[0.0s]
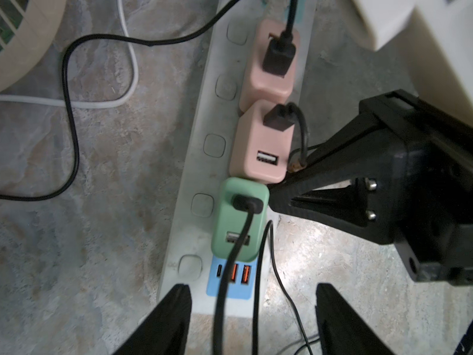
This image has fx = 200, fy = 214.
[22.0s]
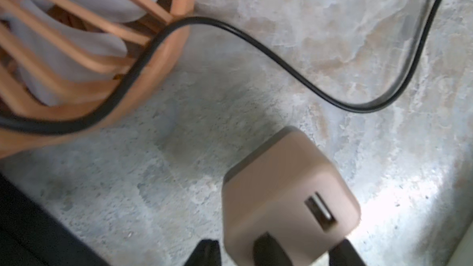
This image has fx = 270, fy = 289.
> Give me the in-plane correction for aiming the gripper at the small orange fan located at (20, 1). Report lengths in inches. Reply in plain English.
About 2.8 inches left and 3.0 inches up.
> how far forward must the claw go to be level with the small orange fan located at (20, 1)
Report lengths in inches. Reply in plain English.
That'd be 0.6 inches.
